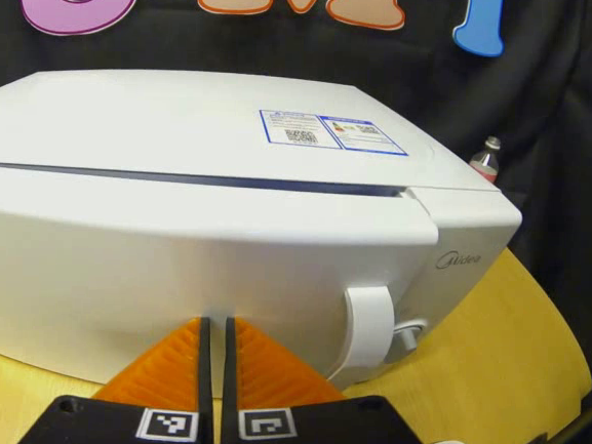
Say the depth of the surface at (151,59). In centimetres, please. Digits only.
43.5
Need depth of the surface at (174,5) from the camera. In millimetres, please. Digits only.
380
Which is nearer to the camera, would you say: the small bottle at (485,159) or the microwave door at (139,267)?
microwave door
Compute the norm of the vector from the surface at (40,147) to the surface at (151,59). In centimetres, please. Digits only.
42.6
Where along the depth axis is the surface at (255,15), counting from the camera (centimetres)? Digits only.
41.3
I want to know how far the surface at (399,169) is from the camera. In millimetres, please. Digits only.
160
